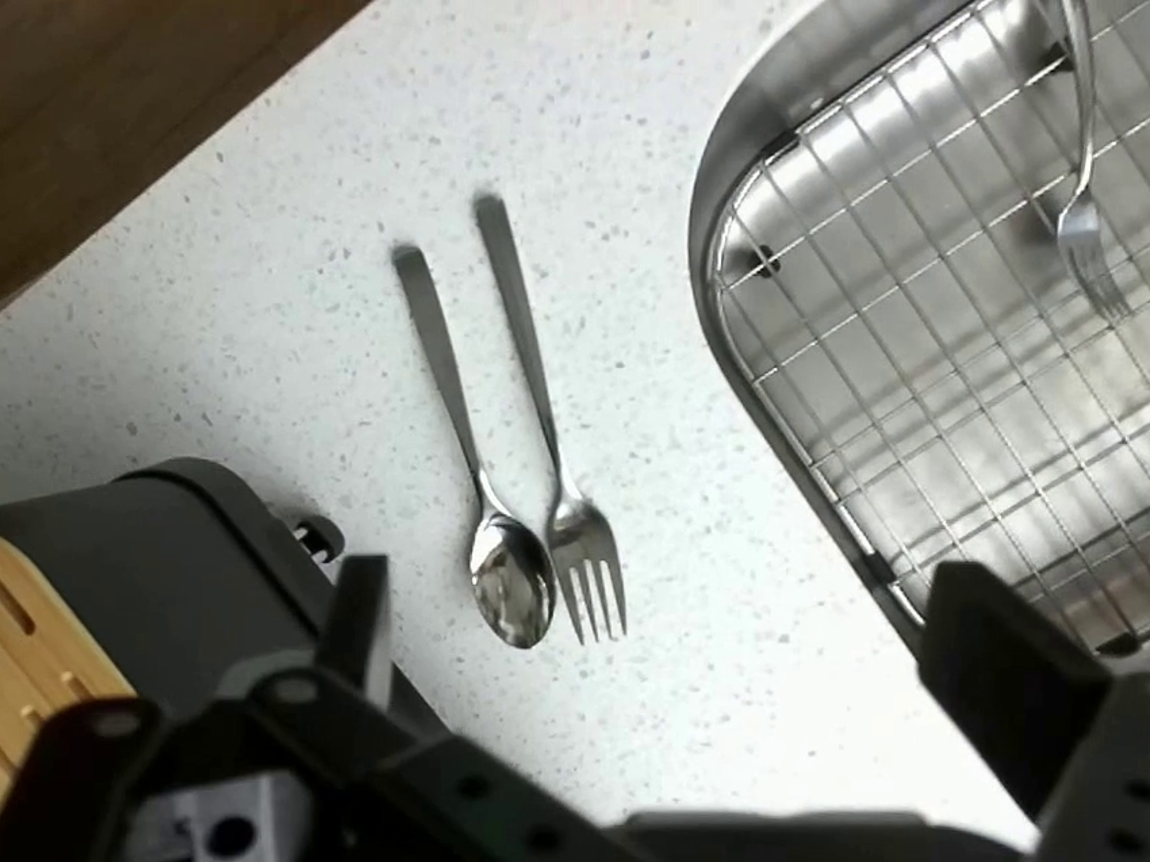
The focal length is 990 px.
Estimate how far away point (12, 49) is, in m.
1.367
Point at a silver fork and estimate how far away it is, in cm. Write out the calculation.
Location: (578, 532)
Endpoints: (491, 196), (601, 622)
Size in the image = √((601 − 491)² + (622 − 196)²) = 440 px
Actual size ≈ 17.4 cm
Depth = focal length × actual size ÷ size in the image = 990 × 17.4 ÷ 440 = 39.1 cm
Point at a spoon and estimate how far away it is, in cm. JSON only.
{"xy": [512, 577], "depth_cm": 40.5}
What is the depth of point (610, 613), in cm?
40.3
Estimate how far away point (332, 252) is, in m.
0.395
